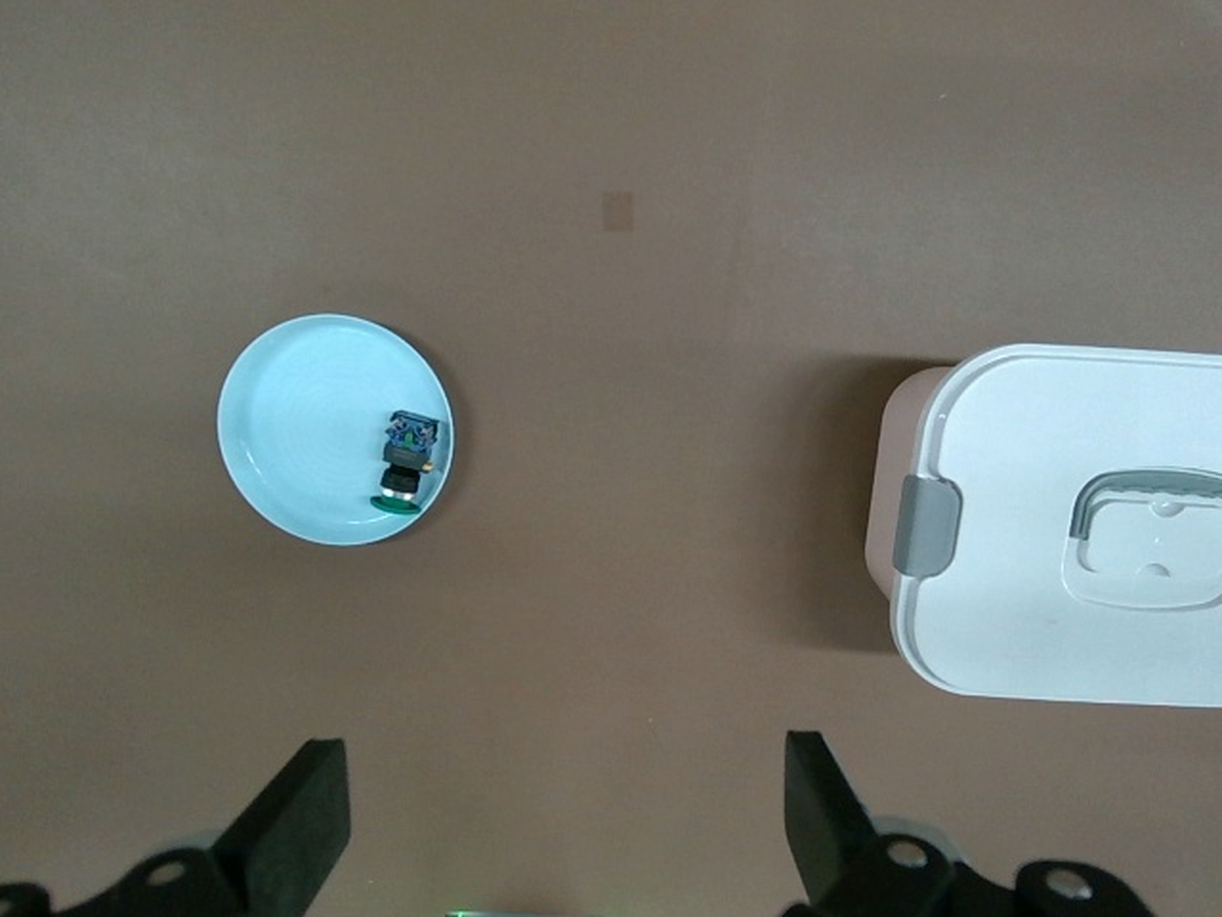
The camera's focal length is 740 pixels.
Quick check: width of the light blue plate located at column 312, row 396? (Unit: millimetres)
185

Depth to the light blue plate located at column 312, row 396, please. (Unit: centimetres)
59.5

